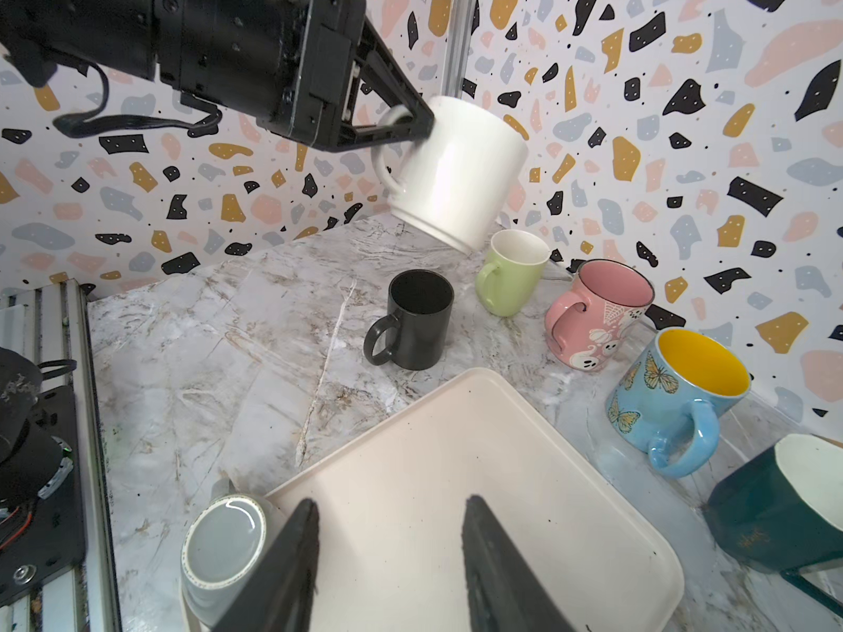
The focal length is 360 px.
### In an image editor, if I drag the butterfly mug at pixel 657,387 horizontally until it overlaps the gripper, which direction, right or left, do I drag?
left

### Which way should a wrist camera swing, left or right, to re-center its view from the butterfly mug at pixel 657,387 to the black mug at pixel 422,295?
left

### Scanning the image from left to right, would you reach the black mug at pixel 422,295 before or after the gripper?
after

